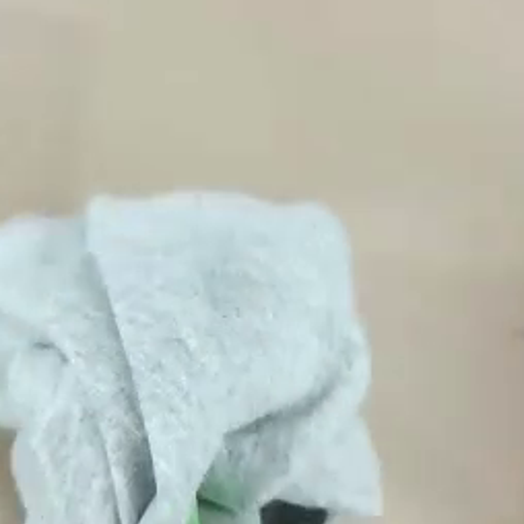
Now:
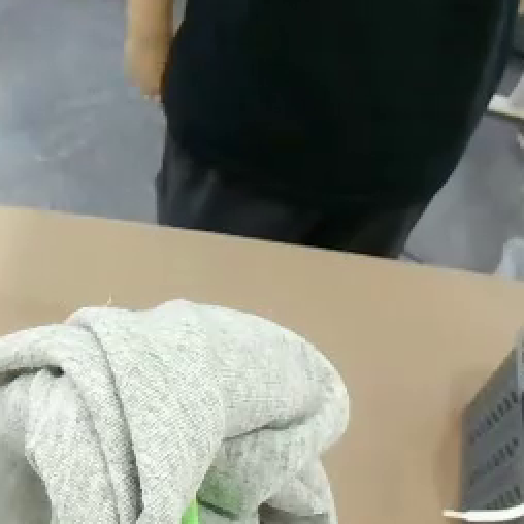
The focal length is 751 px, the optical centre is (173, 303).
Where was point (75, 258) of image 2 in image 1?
out of view
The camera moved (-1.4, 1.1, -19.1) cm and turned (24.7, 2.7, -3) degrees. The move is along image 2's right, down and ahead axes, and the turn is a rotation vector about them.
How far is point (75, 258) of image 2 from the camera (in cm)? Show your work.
Match in image 1: out of view, so can't triangulate
Depth ≈ 66.0 cm
